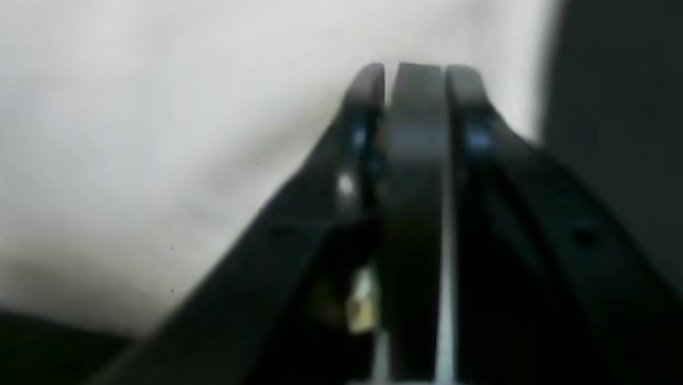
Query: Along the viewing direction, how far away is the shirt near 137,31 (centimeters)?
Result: ~22.8cm.
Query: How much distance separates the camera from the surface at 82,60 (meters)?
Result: ~0.236m.
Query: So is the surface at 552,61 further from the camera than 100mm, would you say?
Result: Yep.
